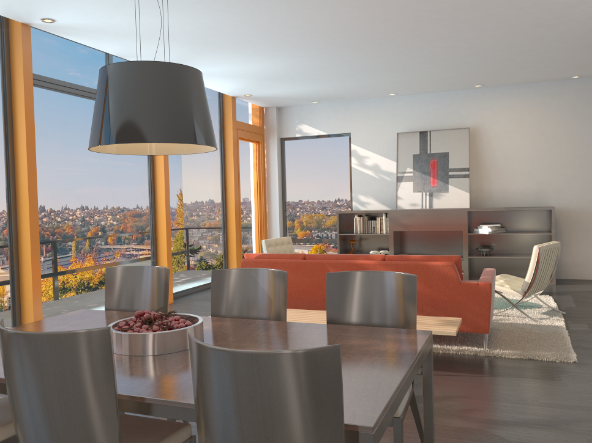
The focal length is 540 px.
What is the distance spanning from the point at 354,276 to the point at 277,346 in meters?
0.70

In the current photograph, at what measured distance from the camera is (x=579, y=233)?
8.51 meters

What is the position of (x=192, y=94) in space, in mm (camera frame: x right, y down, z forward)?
(-444, -546, 2328)

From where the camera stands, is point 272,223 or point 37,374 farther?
point 272,223

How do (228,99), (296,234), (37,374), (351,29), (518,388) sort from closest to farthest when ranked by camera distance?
(37,374)
(518,388)
(351,29)
(228,99)
(296,234)

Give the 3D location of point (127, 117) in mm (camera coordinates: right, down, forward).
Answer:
(-687, -425, 2207)

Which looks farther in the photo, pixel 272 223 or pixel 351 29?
pixel 272 223

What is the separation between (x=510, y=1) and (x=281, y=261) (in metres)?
3.22

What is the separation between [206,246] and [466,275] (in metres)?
4.15

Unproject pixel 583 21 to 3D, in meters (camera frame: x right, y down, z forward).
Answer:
(3.00, -2.09, 5.63)

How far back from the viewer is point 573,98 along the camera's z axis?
8.46 m

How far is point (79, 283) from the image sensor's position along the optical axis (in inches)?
242

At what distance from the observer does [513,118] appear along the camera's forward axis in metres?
8.79

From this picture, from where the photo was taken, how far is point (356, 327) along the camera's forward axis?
270 cm

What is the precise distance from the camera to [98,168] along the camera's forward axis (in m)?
6.46

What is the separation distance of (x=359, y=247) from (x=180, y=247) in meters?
3.31

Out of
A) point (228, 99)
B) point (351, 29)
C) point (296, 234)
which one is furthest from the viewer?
point (296, 234)

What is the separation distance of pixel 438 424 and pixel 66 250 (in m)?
4.44

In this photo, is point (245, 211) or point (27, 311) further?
point (245, 211)

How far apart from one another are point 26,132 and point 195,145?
3.36 meters

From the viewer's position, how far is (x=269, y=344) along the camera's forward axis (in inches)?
96.0

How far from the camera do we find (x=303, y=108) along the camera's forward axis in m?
10.1

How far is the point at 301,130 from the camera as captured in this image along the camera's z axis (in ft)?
33.4
